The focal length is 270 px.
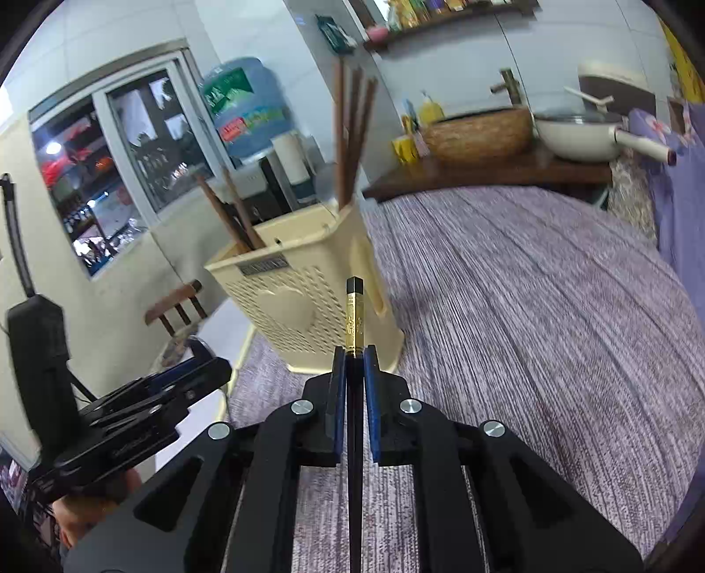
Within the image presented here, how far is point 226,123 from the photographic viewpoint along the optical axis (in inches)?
29.60

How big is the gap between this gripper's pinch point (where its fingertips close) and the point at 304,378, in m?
0.178

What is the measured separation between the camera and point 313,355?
10.47 inches

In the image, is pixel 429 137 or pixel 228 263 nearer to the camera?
pixel 228 263

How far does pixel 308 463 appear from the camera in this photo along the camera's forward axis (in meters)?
0.065

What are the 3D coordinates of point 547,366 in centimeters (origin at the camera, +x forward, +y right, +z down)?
(17.9, 16.5, 6.9)

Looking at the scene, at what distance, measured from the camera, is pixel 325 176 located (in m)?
0.849

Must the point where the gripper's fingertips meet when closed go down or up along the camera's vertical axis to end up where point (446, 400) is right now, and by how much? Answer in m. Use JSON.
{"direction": "down", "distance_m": 0.060}

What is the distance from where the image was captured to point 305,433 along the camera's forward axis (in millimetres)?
72

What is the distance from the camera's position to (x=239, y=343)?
392 millimetres

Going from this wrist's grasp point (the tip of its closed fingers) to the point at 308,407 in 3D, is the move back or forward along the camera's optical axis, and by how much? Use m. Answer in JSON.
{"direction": "back", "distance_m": 0.050}

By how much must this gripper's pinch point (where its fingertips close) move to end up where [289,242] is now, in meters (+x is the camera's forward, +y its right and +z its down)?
(0.046, -0.043, -0.064)

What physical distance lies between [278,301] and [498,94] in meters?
1.112

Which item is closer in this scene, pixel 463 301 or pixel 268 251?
pixel 268 251

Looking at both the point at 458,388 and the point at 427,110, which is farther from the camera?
the point at 427,110

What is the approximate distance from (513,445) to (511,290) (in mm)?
252

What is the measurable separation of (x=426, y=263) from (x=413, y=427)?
323mm

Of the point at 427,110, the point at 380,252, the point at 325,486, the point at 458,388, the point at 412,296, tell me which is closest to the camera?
the point at 325,486

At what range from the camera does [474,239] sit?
37.6 centimetres

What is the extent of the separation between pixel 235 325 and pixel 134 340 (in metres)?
0.670

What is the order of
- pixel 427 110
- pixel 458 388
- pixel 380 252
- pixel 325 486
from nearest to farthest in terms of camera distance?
1. pixel 325 486
2. pixel 458 388
3. pixel 380 252
4. pixel 427 110

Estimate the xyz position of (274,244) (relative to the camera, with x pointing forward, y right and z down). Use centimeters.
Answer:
(27.1, -8.2, -4.2)

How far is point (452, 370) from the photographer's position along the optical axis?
0.223 metres

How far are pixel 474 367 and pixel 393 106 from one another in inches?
46.85

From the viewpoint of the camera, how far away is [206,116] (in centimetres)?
88.9

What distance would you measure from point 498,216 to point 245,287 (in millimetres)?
403

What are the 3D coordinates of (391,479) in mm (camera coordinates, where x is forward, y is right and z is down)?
(162, 29, 145)
